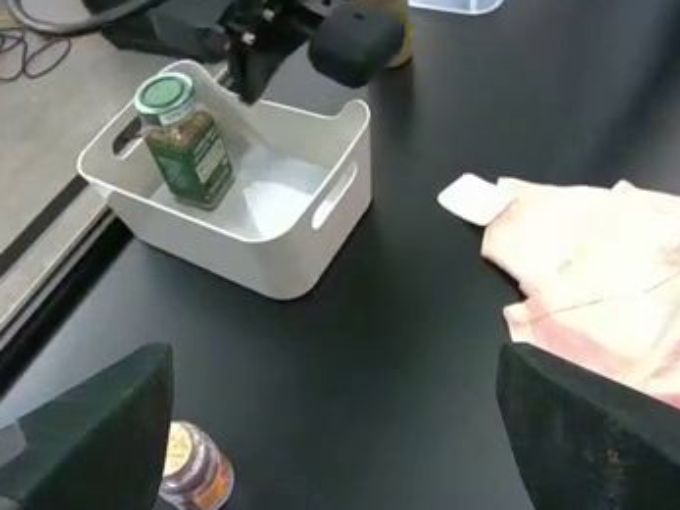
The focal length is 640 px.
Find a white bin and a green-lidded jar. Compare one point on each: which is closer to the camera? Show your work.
White bin: pixel (294, 226), depth ≈ 39.4 cm
Green-lidded jar: pixel (185, 136), depth ≈ 46.4 cm
Comparison: 39.4 < 46.4
Closer to the camera: white bin
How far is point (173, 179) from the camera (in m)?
0.50
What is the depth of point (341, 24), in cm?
36.9
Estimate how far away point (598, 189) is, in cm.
44.3
